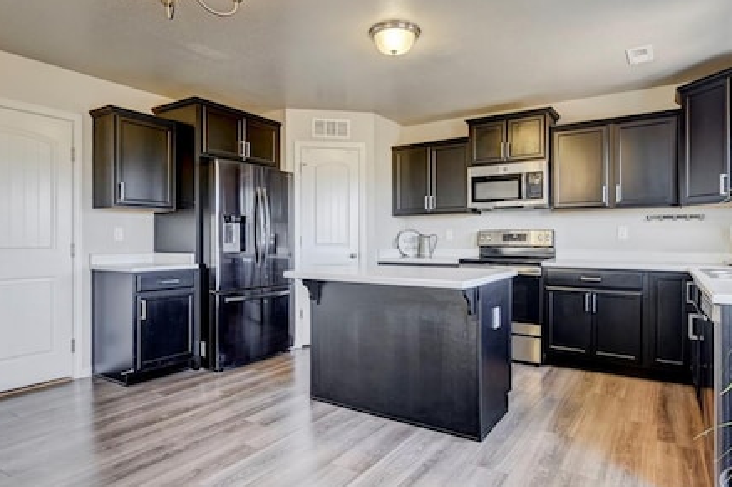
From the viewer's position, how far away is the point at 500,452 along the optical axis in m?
2.38

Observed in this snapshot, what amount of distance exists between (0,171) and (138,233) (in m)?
1.10

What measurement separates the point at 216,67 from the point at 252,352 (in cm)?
241

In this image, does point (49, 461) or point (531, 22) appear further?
point (531, 22)

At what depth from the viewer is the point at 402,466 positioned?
2250 millimetres

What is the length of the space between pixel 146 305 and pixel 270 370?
1114 mm

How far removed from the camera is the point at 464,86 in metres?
4.06

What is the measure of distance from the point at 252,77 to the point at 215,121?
53 centimetres

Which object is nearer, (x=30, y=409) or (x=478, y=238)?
(x=30, y=409)

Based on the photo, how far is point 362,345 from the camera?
2.89 meters

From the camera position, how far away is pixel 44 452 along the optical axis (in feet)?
7.88

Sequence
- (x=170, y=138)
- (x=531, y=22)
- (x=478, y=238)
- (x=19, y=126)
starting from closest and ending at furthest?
(x=531, y=22), (x=19, y=126), (x=170, y=138), (x=478, y=238)

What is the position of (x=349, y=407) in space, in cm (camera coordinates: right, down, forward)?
(-10, 106, 297)

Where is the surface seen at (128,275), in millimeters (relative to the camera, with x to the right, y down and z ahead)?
(-1812, 243, 3544)

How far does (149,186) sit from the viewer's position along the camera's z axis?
153 inches

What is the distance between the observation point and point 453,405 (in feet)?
8.41

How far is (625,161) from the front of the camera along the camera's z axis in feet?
12.8

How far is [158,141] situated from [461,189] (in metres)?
2.90

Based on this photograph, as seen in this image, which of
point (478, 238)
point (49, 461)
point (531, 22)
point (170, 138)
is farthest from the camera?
point (478, 238)

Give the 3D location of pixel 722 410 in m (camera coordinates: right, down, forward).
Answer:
(1.40, 0.66, 1.79)

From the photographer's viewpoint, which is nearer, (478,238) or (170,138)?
(170,138)

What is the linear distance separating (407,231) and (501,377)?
9.11 feet

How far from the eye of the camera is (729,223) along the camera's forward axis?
3.76m
